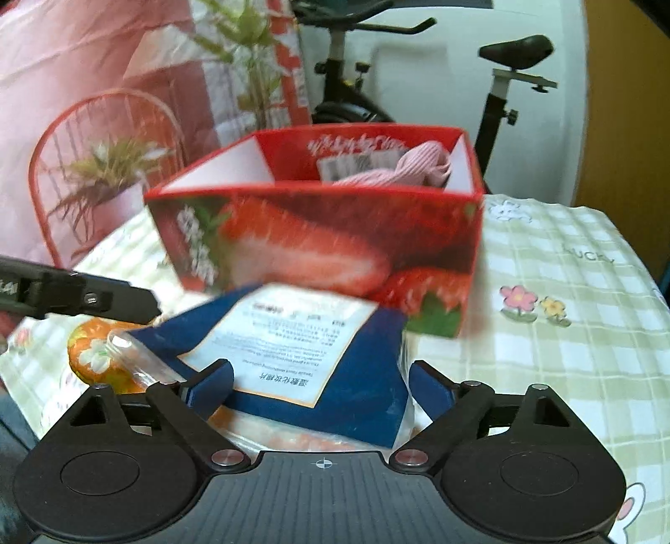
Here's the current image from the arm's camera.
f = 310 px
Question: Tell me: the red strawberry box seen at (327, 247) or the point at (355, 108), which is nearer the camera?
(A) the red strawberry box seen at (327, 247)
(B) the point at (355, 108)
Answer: A

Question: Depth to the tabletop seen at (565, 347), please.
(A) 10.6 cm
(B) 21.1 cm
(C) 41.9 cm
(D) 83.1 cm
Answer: B

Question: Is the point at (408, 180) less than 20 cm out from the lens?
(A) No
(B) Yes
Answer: A

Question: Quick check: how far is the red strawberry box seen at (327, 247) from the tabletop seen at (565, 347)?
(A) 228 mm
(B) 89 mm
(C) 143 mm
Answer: A

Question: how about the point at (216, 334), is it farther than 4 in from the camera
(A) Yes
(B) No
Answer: A

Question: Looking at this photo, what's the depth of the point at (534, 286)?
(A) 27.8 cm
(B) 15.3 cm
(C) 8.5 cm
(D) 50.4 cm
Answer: A

